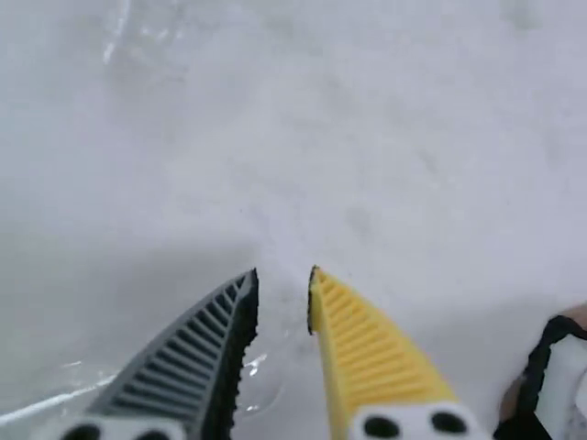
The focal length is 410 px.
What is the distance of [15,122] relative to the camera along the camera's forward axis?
127 mm

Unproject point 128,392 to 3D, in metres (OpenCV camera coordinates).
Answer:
(-0.033, 0.034, 0.082)

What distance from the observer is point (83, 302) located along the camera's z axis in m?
0.157

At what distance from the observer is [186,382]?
0.086 metres

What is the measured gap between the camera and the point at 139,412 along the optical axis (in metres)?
0.077

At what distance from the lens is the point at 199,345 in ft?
0.314

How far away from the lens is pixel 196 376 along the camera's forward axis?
0.288ft

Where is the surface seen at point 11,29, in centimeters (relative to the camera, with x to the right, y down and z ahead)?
(-8.0, -5.4, 11.6)

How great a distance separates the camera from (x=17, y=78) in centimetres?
12.2

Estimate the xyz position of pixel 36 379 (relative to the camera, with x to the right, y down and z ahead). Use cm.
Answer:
(-10.6, 6.4, 16.9)

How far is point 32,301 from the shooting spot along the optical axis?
154mm

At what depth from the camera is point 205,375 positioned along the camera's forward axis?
8.8 cm
